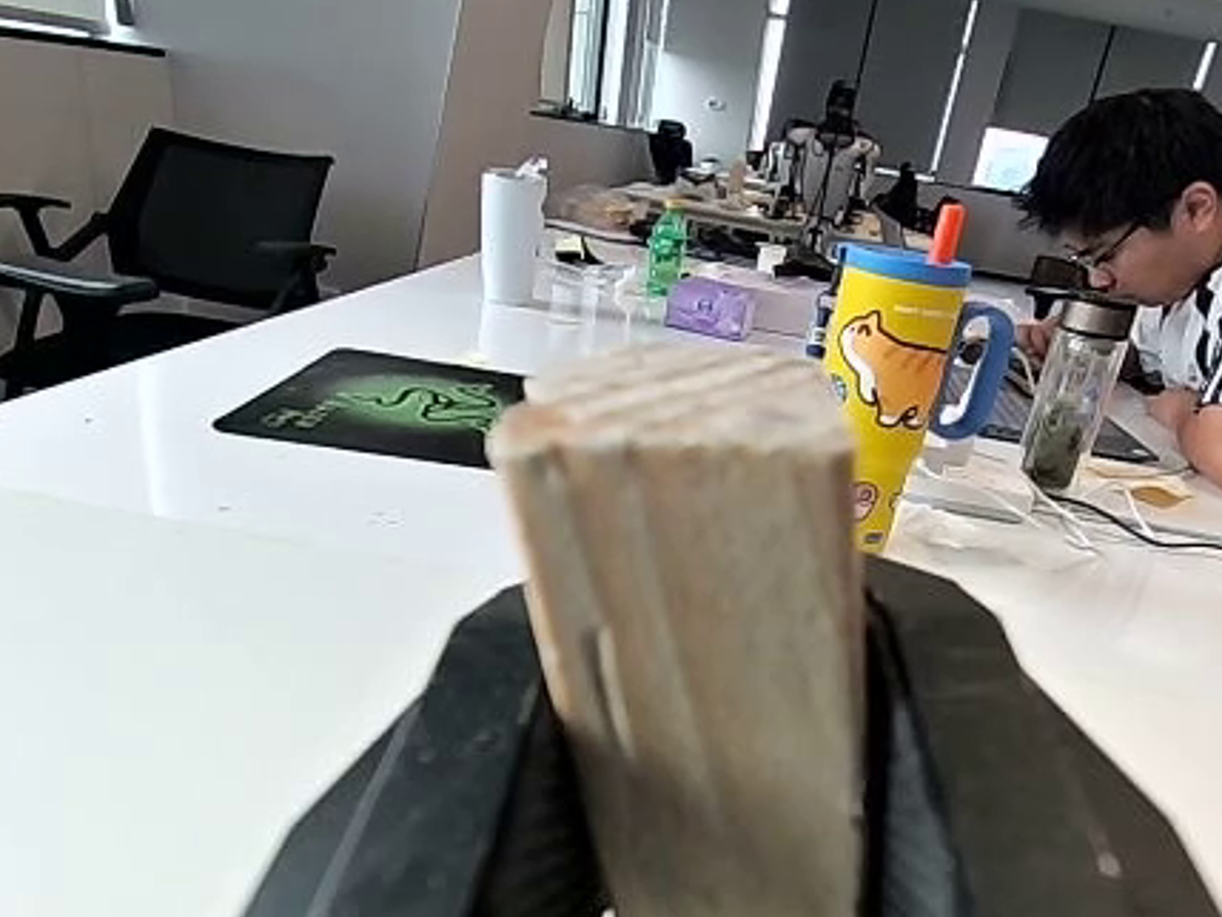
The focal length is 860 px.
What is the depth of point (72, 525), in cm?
47.6
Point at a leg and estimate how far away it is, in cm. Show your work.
Location: (710, 721)
Edge pixels: (576, 762), (862, 734)
Size in pixels = √((862 − 576)² + (762 − 734)²) = 287 px
Actual size ≈ 2.3 cm
Depth = focal length × actual size ÷ size in pixels = 860 × 2.3 ÷ 287 = 6.9 cm
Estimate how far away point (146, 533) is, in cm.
48.2
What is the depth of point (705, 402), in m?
0.067
